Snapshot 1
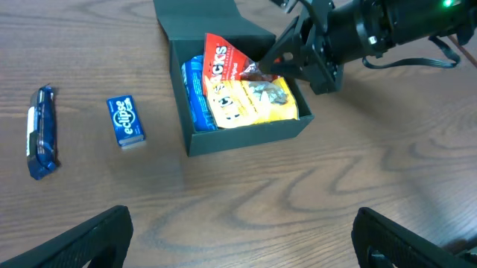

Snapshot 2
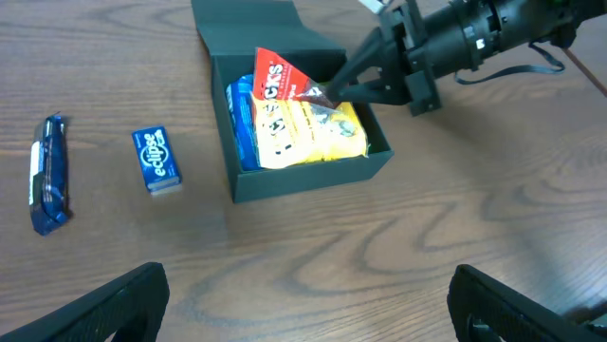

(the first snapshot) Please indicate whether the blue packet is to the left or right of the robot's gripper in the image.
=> left
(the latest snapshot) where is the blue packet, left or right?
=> left
